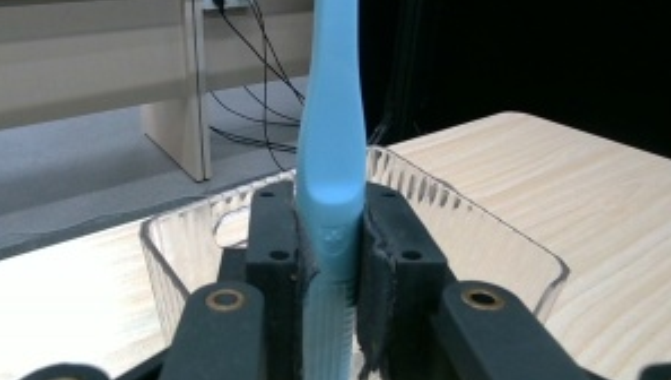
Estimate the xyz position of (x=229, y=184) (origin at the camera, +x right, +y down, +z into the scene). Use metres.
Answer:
(-0.379, -0.020, 1.713)

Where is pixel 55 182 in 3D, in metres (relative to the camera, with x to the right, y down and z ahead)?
(-1.004, -0.028, 1.659)

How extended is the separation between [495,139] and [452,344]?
0.498 meters

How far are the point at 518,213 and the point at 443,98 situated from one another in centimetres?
105.0

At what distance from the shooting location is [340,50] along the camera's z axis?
8.5 cm

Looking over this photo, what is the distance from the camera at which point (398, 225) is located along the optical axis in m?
0.091

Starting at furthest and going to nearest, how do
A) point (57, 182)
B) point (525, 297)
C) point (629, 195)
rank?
point (57, 182) → point (629, 195) → point (525, 297)

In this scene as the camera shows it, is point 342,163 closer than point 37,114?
Yes

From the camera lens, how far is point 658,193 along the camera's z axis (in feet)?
1.464

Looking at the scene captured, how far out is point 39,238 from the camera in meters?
1.369

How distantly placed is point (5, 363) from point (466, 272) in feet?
0.756

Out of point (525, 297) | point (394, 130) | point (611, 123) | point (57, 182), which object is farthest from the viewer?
point (57, 182)

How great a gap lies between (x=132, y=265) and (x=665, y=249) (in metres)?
0.371

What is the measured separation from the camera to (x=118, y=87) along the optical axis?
1.402 metres

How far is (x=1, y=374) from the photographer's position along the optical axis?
0.229 m

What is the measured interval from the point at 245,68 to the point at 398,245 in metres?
1.621

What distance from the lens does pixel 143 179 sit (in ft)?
5.626

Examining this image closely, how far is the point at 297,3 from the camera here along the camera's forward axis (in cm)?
162.9

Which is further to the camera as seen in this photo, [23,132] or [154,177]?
[23,132]

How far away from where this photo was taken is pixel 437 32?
1.353 metres

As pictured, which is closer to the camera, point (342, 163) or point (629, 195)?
point (342, 163)

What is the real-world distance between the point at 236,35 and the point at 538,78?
0.897 metres

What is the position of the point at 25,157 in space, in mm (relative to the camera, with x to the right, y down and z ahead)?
(-1221, -130, 1813)
